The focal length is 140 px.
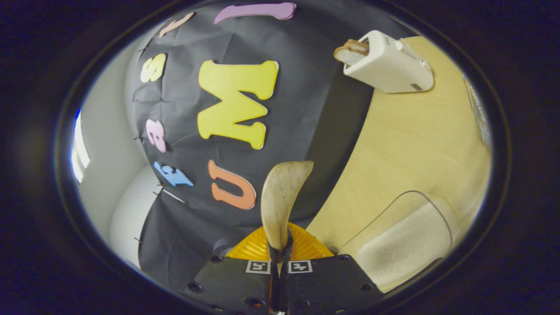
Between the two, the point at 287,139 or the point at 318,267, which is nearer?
the point at 318,267

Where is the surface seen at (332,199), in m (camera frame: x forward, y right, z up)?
(0.574, 0.233, -0.137)

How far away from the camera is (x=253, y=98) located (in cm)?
43.5

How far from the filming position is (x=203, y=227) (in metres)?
0.979

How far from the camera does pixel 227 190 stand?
77.7cm

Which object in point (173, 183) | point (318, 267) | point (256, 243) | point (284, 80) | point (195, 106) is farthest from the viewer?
point (173, 183)

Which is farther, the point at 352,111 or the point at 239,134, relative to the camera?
the point at 239,134

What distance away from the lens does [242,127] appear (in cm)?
52.0

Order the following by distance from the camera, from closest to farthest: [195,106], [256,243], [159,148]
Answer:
[256,243]
[195,106]
[159,148]

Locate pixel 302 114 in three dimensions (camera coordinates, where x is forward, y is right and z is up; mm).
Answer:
(460, 84, 220)

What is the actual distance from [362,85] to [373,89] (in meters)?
0.050

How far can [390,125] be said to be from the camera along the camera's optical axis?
11.71 inches

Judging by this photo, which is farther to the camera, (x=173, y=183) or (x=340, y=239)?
(x=173, y=183)

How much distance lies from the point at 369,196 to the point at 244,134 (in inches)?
19.90

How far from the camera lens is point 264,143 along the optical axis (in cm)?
55.4

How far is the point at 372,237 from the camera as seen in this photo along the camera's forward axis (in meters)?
0.282

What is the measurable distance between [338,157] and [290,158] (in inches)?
7.98

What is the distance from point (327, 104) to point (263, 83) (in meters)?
0.232

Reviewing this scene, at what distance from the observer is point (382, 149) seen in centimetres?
33.1

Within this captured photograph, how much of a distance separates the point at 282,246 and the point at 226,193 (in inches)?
30.03

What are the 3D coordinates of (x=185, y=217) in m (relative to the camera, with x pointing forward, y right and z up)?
(0.974, -0.790, -0.447)

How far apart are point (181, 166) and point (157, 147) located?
234 millimetres

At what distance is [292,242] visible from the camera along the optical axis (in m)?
0.099
